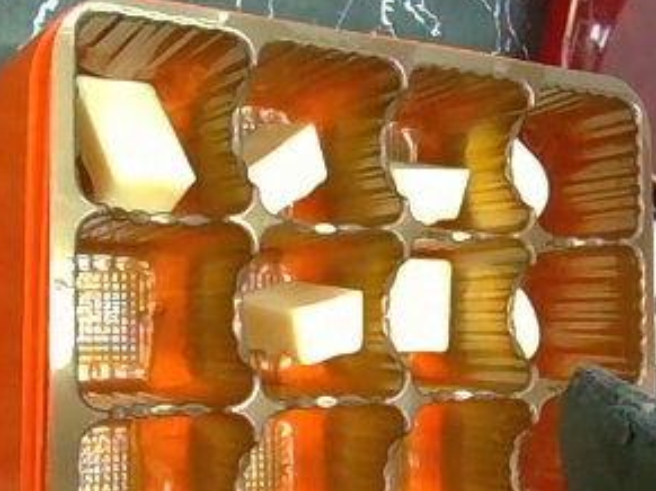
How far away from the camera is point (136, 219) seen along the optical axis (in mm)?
216

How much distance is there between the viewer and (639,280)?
290mm

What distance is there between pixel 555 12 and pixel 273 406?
0.19 meters

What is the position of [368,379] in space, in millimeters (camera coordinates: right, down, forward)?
(10, 35, 251)

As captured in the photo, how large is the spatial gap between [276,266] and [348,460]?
0.183 ft

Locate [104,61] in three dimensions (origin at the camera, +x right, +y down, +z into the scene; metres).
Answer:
(-0.053, -0.043, 0.229)

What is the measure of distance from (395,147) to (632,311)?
0.09 meters

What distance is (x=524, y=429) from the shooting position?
0.27 meters

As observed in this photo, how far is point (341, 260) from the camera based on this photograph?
0.26m

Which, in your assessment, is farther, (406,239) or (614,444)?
(406,239)

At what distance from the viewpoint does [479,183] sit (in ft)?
0.93

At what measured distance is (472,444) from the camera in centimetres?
28.2

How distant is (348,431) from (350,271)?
0.142 feet

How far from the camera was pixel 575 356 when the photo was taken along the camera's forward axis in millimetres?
300

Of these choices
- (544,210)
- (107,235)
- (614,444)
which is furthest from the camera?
(544,210)

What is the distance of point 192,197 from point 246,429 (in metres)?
0.06

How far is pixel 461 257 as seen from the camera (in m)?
0.28

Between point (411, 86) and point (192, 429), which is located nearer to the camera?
point (192, 429)

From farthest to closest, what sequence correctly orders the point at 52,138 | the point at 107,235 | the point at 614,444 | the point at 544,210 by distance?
the point at 544,210 > the point at 107,235 > the point at 52,138 > the point at 614,444

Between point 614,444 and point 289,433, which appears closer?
point 614,444

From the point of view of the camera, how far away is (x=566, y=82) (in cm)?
27.8

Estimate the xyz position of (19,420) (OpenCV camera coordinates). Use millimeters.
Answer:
(-67, 38, 206)

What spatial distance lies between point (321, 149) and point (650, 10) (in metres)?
0.19
